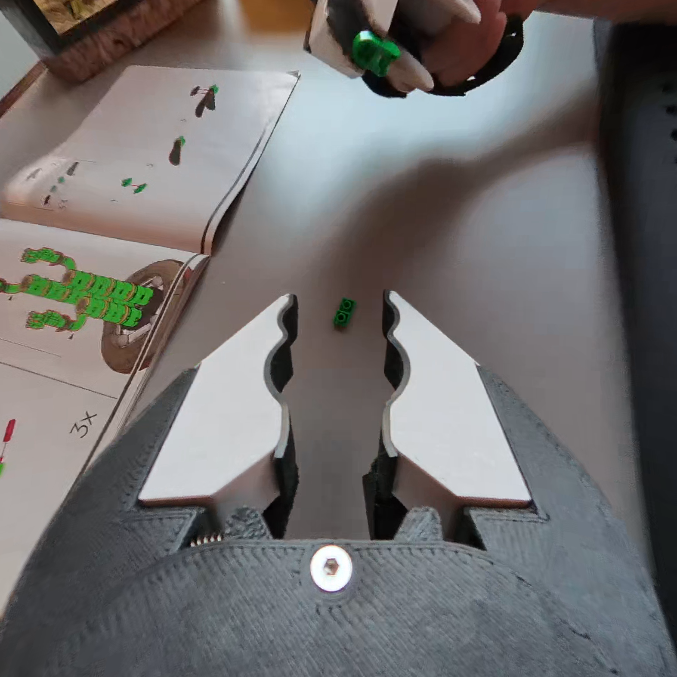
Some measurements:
Give the 3D distance separating the open instruction booklet at (108, 227) and the small green two-stud brick at (344, 313). [meters] Just the number. 0.180
Give the 3D distance separating the spot at pixel (563, 138) and the spot at pixel (163, 502). [meters] Just the number. 0.295
Give the 3D distance separating the spot at pixel (501, 298) and the spot at pixel (337, 7). [meters] Just the number. 0.146
Give the 3D distance separating the spot at pixel (464, 644) and the spot at pixel (46, 178). [meters] Just the number. 0.351
How far does the camera sit from the spot at pixel (163, 502)? [meters] Just the number. 0.064
distance from camera to the open instruction booklet at (108, 227)? [meters] Just the number. 0.238
For this image, determine the depth of the small green two-stud brick at (344, 313). [meters] Just the number. 0.189
